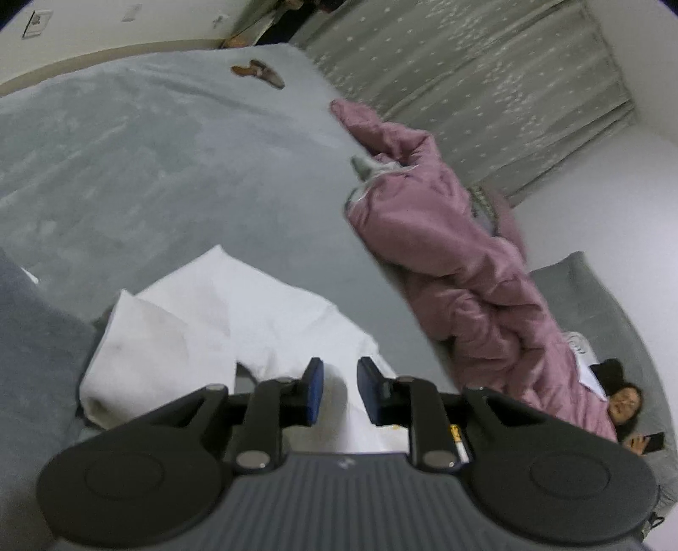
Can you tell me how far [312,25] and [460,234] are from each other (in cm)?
216.0

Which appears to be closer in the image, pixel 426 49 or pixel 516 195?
pixel 426 49

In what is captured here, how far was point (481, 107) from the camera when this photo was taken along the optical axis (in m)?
2.027

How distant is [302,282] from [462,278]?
31.5 cm

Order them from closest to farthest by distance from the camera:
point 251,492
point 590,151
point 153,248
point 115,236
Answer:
point 251,492, point 115,236, point 153,248, point 590,151

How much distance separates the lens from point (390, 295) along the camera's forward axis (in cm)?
55.1

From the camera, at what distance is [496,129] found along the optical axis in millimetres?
2142

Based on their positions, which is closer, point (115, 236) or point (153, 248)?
point (115, 236)

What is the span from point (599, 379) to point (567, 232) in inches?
56.23

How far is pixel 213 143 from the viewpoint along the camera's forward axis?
367 mm

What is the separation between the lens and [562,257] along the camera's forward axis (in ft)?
6.577

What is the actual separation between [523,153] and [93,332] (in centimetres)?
298.4

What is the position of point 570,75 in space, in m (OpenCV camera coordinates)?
(1.890, -1.828, 1.661)

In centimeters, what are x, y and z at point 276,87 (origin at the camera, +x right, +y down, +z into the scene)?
(-19.0, -55.2, 70.8)

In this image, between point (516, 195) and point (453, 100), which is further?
point (516, 195)

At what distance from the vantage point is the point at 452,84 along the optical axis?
193.0 centimetres

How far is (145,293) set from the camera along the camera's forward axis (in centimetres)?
20.0

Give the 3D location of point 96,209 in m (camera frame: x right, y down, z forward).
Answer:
(-0.210, -0.070, 0.197)

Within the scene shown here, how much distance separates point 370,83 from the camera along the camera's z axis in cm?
198.5

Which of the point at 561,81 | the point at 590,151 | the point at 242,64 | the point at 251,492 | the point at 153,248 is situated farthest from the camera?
the point at 590,151

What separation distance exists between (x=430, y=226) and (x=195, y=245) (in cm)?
41.7

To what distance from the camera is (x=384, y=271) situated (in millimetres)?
582

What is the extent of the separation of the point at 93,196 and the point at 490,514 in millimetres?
313
